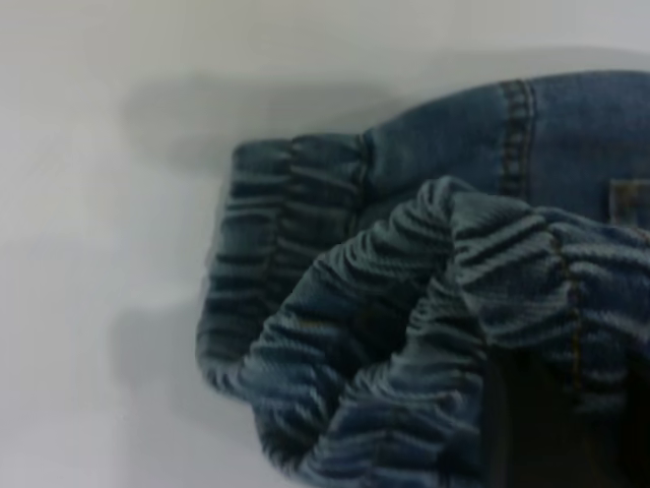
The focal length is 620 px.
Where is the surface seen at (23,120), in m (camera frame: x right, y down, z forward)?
(-0.108, -0.046, 0.220)

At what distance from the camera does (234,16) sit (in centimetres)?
22.6

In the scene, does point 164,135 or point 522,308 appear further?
point 164,135

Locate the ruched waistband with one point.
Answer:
(406, 305)

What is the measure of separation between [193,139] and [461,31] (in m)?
0.11

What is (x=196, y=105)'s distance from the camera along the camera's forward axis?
22.7 cm

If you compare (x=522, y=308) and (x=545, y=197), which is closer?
(x=522, y=308)

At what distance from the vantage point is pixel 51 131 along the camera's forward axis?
222mm

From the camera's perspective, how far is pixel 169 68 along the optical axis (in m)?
0.23

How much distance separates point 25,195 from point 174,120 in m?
0.06

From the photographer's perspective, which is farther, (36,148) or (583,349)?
(36,148)

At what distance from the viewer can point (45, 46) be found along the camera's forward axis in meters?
0.22

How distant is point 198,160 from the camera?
228 millimetres

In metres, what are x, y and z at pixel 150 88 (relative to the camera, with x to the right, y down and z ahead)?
(-0.065, -0.058, 0.225)

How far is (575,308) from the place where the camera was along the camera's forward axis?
122 millimetres

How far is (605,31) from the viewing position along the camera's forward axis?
248 mm

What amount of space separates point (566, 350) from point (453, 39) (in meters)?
0.15

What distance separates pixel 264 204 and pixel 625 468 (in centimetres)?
12.8
